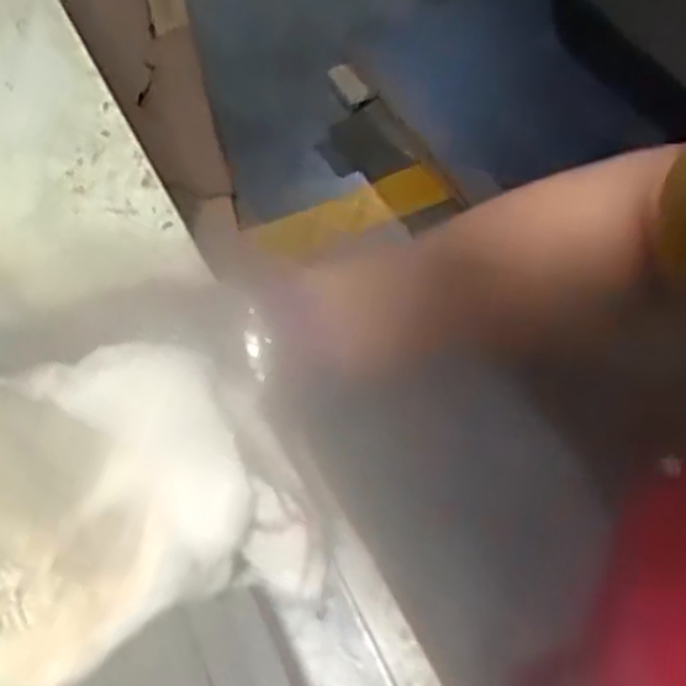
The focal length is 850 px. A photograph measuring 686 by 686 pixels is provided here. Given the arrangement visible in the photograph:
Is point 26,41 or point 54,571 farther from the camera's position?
point 26,41

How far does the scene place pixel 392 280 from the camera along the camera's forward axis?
0.392 m

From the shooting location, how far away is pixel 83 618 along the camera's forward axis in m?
0.333

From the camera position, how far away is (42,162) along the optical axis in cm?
64.9

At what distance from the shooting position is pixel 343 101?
1.768 m

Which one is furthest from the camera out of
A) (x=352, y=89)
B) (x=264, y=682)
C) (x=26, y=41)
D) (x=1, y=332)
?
(x=352, y=89)

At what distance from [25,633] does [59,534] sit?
0.137 feet

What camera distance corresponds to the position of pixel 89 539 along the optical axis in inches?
13.00

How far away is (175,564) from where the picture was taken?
0.341 meters

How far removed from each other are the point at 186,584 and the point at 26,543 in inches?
2.53

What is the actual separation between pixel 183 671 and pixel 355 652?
108 millimetres

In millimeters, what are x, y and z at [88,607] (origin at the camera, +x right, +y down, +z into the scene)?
(-100, 103, 333)

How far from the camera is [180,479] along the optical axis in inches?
13.29

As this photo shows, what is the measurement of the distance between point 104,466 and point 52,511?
2.5 centimetres

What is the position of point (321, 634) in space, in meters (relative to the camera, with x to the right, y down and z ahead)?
(-0.012, 0.154, 0.454)

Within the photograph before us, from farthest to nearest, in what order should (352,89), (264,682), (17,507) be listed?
(352,89) → (264,682) → (17,507)

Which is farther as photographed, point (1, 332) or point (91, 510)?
point (1, 332)

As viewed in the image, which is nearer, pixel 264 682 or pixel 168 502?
pixel 168 502

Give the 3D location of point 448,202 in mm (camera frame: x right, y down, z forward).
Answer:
(204, -273, 1647)

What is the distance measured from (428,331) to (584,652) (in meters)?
0.157

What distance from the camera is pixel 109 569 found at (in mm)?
333

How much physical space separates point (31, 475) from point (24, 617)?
56 mm

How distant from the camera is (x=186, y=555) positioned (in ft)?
1.120
